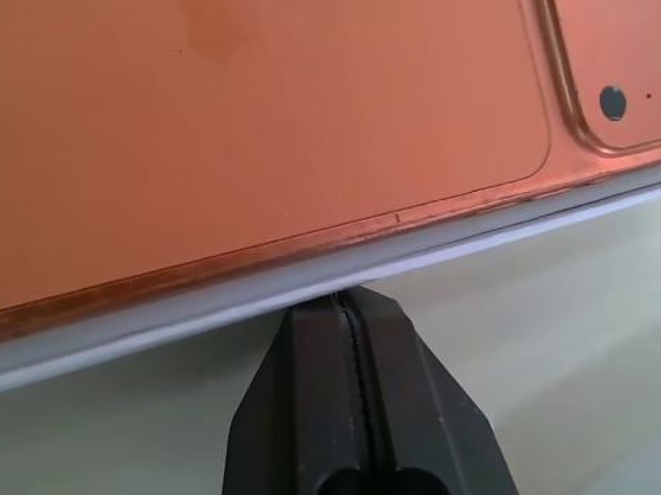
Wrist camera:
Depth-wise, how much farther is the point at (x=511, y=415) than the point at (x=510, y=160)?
2.2 cm.
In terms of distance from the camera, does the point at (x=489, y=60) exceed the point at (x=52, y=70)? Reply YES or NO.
YES.
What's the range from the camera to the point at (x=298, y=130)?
8.4 cm.
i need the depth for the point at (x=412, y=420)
6.2 cm.
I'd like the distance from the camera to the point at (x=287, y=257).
8.1 cm.
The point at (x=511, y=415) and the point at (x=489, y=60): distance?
7.5 cm.
